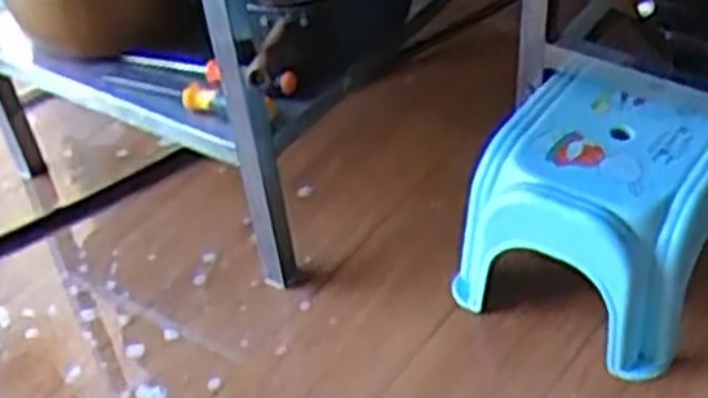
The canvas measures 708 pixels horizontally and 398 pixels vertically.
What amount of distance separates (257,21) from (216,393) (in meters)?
0.391

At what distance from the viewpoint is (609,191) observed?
99.6 centimetres

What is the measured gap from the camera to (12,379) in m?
1.075

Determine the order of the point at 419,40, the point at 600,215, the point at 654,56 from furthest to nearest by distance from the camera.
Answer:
the point at 419,40 → the point at 654,56 → the point at 600,215

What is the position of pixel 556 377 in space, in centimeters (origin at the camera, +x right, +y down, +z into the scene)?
(21.6, 19.2, 105.3)

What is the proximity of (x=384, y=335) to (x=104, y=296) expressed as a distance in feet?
1.099

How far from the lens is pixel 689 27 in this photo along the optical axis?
105.6 cm

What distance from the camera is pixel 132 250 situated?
1212 mm

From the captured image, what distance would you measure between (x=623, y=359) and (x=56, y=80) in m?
0.697

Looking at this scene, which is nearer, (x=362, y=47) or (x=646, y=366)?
(x=646, y=366)

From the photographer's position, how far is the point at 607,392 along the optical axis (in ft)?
3.390

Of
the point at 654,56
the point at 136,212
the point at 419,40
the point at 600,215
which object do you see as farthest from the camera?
the point at 419,40

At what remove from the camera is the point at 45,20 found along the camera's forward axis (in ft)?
3.747

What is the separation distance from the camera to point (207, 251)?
121.8 cm

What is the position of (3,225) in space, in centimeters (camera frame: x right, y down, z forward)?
(-42.2, 3.3, 123.5)

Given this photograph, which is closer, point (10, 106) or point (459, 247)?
point (459, 247)

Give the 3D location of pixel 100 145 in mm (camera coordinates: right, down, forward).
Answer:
(-331, -69, 1337)

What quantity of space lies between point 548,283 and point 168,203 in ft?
1.596

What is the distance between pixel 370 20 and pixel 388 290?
31.0 cm

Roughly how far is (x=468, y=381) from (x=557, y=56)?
39.6 centimetres

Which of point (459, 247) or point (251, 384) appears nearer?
point (251, 384)

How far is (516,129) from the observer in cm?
109.9

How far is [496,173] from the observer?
3.476ft
